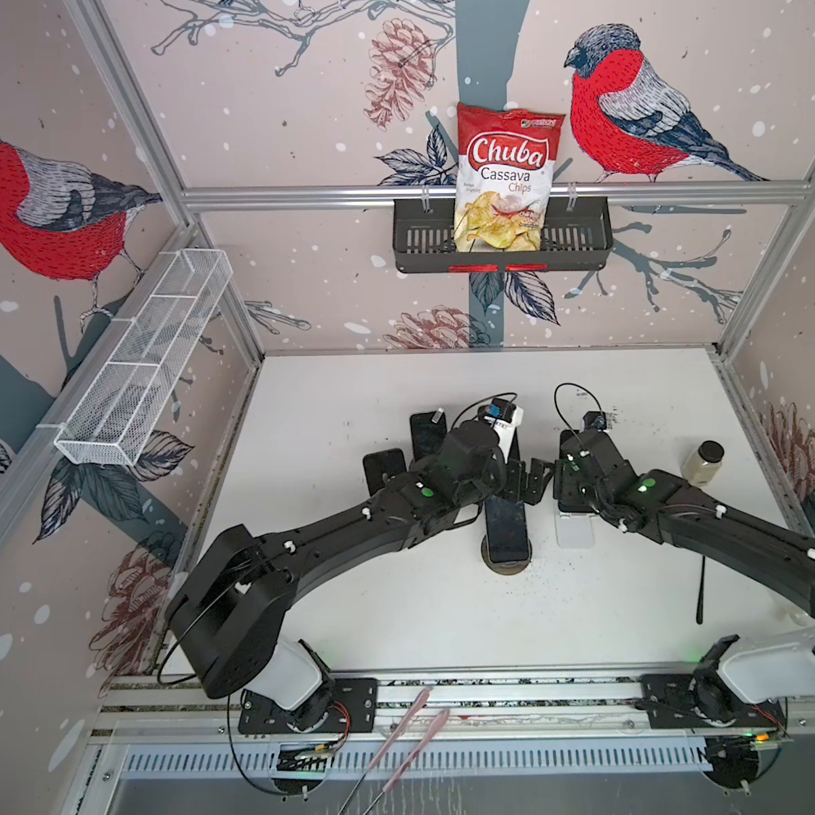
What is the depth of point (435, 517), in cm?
59.9
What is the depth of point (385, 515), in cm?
56.3
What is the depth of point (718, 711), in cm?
65.6
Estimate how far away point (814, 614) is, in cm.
46.1
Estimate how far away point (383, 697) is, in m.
0.762
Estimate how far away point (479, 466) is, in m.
0.637
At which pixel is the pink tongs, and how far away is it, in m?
(415, 709), 0.723 m
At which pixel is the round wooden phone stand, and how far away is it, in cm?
(507, 568), 87.6 cm
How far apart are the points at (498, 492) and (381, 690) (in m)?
0.368
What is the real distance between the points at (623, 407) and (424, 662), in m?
0.664
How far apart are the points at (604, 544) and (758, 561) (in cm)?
43.2
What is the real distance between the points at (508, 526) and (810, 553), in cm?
45.8
